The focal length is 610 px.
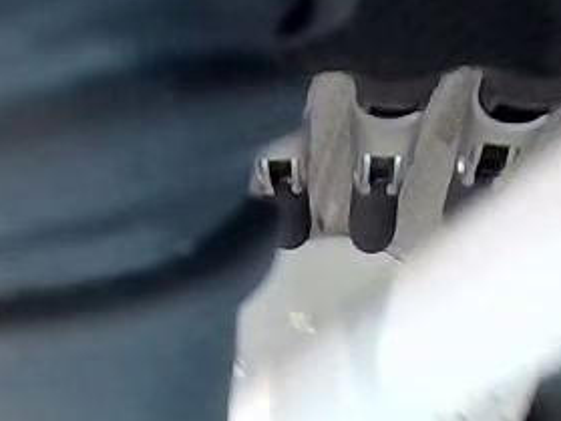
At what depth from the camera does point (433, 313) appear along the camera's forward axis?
0.08 metres

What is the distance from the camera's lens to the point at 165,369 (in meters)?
0.05

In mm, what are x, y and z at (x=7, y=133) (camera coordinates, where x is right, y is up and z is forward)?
(-18, 5, 44)

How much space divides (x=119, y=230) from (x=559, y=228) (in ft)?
0.15

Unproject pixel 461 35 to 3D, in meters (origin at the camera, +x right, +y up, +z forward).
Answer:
(0.026, 0.024, 0.088)

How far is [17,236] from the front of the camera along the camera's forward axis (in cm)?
4.7

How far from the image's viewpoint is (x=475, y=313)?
7.4 cm

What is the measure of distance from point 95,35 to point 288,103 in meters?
0.02

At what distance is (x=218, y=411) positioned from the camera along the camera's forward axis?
60mm

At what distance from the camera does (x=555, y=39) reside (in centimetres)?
9.4

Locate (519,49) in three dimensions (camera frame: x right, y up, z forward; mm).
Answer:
(37, 25, 95)

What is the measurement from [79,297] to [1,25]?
20 mm

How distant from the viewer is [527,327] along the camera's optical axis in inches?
2.83

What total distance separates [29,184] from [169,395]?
0.071ft

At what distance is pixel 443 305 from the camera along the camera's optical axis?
0.08 meters

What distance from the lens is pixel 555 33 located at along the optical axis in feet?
0.30
